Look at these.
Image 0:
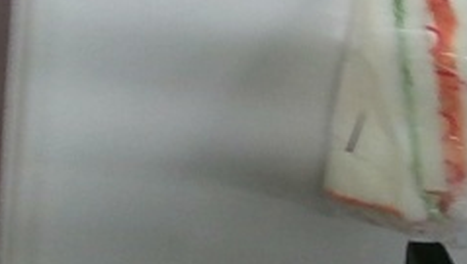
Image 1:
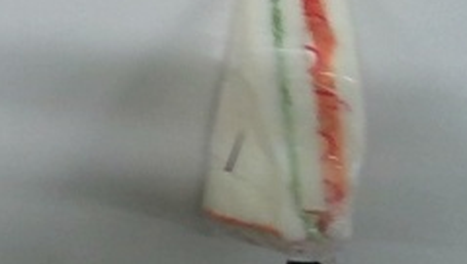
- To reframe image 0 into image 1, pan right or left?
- right
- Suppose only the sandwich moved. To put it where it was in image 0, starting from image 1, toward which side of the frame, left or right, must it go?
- right
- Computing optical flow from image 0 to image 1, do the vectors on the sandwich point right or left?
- left
